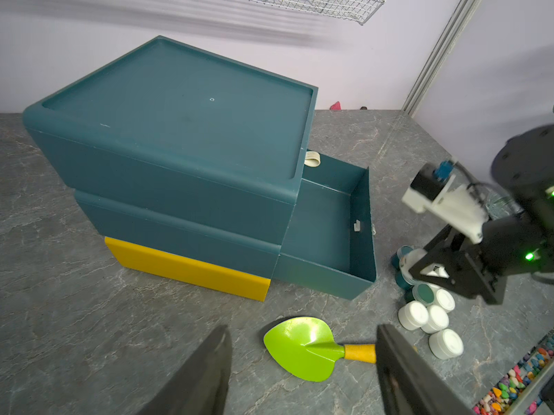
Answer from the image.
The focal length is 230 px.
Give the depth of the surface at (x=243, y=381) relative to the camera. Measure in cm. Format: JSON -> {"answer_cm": 29.0}
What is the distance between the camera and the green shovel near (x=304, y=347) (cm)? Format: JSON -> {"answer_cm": 31.6}
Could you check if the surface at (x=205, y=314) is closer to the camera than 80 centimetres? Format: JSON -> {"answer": true}
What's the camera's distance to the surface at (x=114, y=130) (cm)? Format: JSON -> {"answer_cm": 18.8}
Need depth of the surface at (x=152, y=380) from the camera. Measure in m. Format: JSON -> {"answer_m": 0.281}
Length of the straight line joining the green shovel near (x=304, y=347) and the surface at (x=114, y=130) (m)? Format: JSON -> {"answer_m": 0.309}
